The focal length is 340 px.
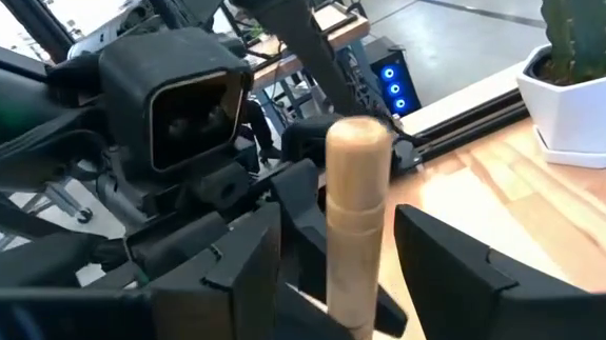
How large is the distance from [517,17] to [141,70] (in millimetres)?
3467

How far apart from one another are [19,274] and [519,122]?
67.7 cm

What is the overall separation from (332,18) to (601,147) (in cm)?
171.3

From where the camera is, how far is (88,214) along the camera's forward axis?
3775 millimetres

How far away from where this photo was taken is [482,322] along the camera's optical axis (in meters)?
0.06

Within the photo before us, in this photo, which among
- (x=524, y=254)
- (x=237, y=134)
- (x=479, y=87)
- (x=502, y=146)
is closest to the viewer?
(x=237, y=134)

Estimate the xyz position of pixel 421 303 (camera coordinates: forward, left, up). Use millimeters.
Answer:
(88, -30, -34)

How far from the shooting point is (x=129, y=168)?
5.74 inches

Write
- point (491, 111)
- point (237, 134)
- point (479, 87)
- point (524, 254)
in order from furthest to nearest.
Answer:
point (479, 87) > point (491, 111) > point (524, 254) > point (237, 134)

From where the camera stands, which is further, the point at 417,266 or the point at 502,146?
the point at 502,146

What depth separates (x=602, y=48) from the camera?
1.258ft

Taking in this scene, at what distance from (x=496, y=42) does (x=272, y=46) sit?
1.84m

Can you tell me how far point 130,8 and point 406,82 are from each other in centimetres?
220.7

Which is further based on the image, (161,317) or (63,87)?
(63,87)

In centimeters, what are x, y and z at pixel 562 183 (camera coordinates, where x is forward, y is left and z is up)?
(45.3, -35.2, -1.9)

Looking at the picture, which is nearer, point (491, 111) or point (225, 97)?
point (225, 97)

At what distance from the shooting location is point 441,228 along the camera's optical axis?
8.6cm

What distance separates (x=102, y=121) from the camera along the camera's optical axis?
17.5 cm

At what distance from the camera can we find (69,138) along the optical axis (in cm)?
16.3

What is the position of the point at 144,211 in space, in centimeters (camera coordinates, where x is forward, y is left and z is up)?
(13.7, 6.3, -1.6)

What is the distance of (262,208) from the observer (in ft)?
0.32

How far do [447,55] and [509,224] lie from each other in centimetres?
279.3

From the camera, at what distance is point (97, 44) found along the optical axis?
0.608 feet
